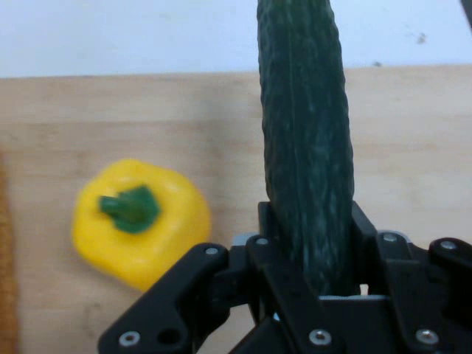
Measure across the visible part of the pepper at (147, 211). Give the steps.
Physical size ~ 7.9 cm
Opposite edges: (91, 263), (185, 178)
Size in the image = sqrt((185 - 91)**2 + (263 - 178)**2) = 127 px
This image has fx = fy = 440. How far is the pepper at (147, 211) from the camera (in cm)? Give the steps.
Depth = focal length * physical size / size in the image = 440 * 7.9 / 127 = 27.4 cm
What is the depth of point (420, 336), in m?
0.094
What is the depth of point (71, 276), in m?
0.317
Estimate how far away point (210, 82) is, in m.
0.379
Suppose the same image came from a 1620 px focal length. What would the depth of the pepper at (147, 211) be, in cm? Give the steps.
Depth = focal length * physical size / size in the image = 1620 * 7.9 / 127 = 100.8 cm
